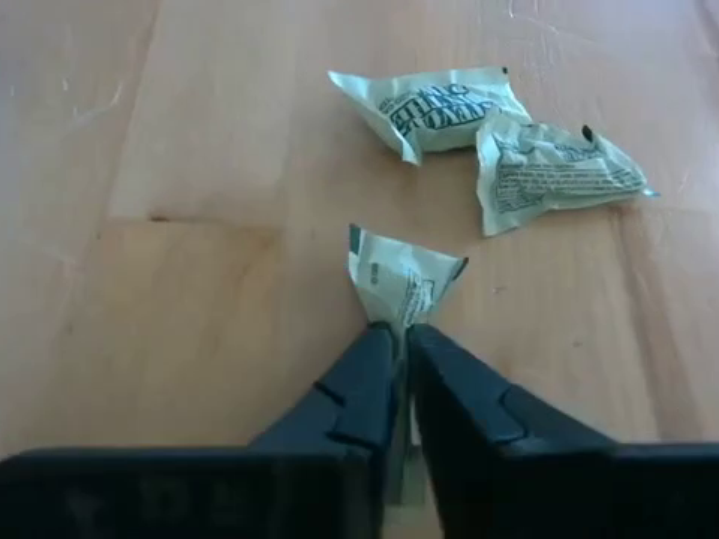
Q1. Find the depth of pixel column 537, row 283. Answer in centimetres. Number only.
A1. 12.0

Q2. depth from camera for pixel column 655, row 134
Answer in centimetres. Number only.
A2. 14.5

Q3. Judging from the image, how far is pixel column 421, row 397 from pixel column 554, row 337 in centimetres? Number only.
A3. 4.0

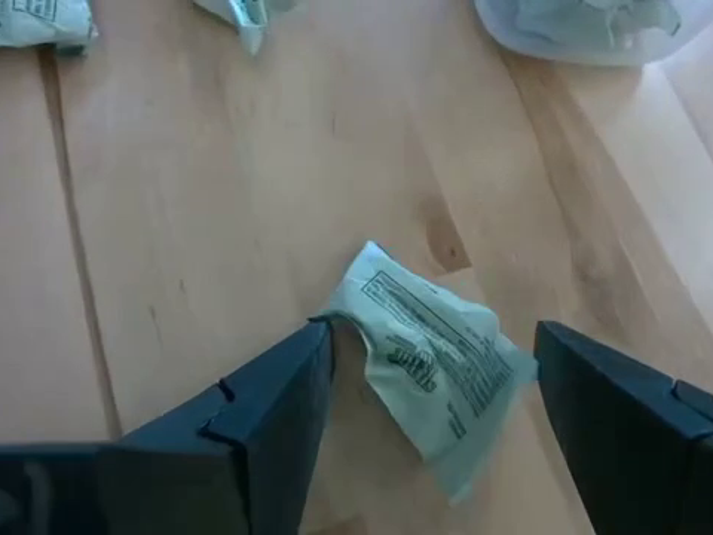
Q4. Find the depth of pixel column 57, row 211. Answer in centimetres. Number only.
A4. 11.0

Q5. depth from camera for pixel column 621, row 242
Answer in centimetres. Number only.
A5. 12.3

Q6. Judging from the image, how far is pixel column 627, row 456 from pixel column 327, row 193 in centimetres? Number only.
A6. 8.2

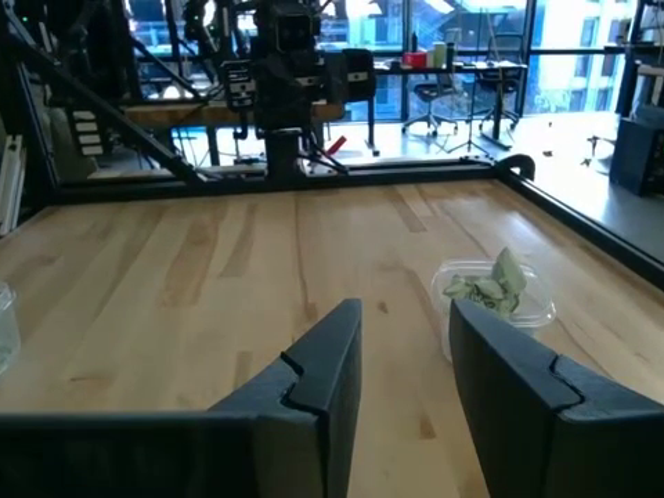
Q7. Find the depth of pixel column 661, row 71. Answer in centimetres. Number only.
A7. 303.5

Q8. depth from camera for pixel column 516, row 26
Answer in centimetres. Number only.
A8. 419.6

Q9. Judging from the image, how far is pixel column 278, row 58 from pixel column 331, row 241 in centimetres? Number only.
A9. 22.4

